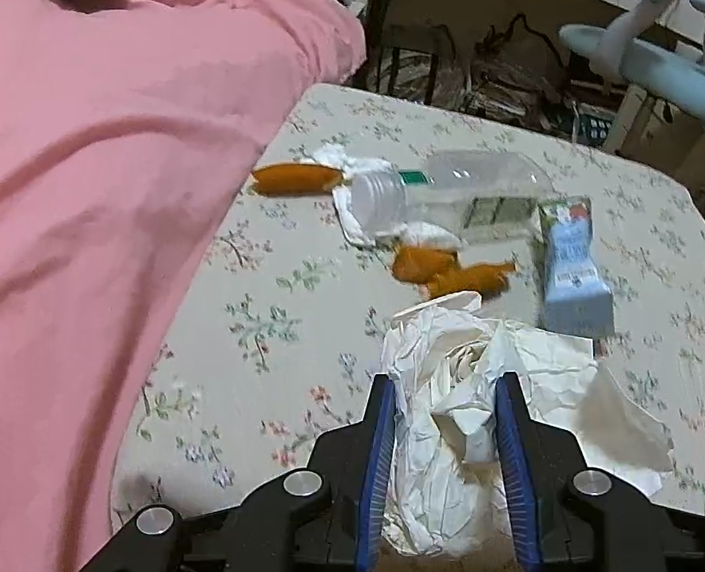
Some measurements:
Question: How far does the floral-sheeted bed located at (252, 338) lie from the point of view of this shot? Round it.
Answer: Approx. 28 centimeters.

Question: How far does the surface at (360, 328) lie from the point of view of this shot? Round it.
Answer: Approx. 30 centimeters.

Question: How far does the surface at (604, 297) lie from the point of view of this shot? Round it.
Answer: Approx. 28 centimeters.

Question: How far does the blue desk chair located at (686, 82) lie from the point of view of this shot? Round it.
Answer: Approx. 64 centimeters.

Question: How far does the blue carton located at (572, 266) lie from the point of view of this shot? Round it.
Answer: Approx. 30 centimeters.

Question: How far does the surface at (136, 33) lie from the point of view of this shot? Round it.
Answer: Approx. 45 centimeters.

